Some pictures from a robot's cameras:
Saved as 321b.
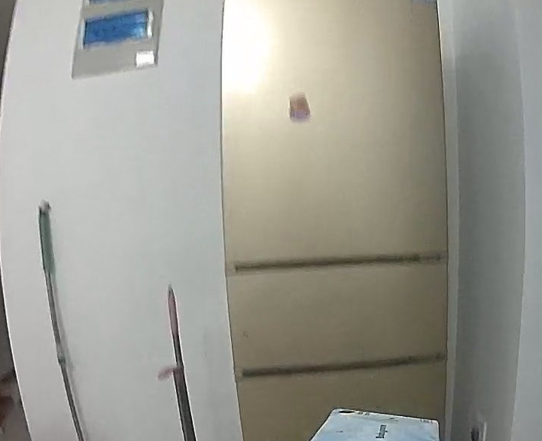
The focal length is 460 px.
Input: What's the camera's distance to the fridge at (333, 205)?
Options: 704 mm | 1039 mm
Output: 1039 mm
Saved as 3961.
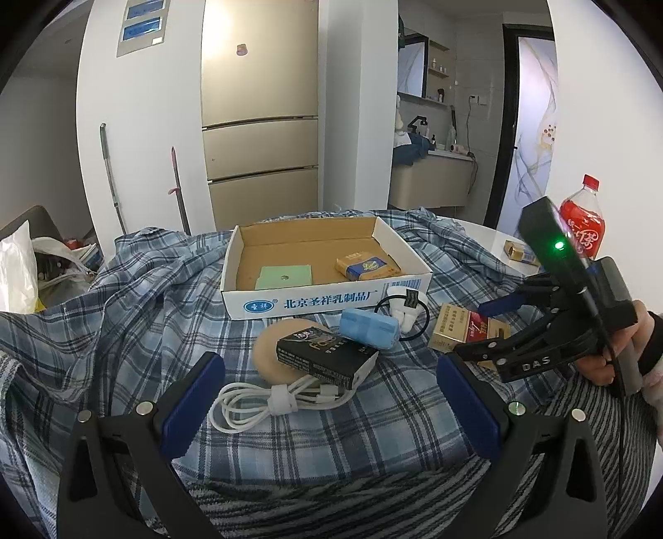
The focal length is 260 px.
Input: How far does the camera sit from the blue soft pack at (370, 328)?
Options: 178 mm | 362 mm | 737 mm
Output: 178 mm
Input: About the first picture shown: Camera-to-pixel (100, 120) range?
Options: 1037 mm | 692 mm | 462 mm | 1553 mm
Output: 1553 mm
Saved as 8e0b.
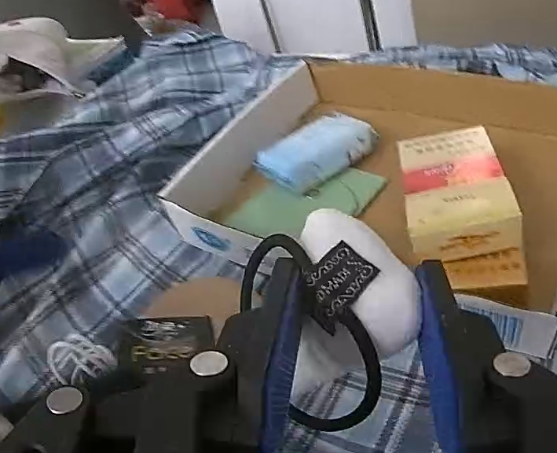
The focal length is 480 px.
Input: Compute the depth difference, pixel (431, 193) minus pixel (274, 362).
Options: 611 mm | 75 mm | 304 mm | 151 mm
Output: 151 mm
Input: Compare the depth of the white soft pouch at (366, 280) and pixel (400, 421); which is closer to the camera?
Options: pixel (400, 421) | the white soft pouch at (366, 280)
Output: the white soft pouch at (366, 280)
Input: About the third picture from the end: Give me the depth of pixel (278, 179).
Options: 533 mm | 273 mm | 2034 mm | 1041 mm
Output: 1041 mm
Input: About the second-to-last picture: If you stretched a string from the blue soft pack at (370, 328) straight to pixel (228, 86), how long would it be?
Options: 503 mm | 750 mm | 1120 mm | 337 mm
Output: 1120 mm
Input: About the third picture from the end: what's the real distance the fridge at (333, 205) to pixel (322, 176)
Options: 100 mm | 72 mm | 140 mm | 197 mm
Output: 72 mm
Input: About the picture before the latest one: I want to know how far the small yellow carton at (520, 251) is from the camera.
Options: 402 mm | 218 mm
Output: 402 mm
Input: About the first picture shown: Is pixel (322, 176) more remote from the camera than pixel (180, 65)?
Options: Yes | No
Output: No
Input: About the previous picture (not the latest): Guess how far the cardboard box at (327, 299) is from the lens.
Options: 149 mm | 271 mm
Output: 271 mm
